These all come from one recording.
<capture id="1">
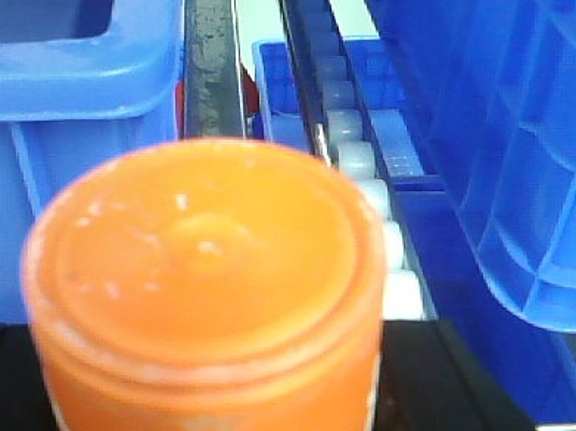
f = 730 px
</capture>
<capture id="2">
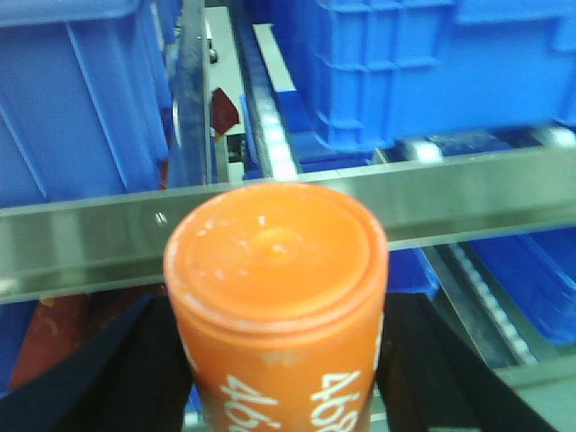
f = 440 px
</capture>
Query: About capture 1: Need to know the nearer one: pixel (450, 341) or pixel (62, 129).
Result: Pixel (450, 341)
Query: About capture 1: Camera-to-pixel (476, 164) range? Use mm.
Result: 359 millimetres
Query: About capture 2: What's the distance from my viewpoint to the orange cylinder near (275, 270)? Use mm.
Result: 85 millimetres
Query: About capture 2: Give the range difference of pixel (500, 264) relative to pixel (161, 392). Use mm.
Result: 808 millimetres
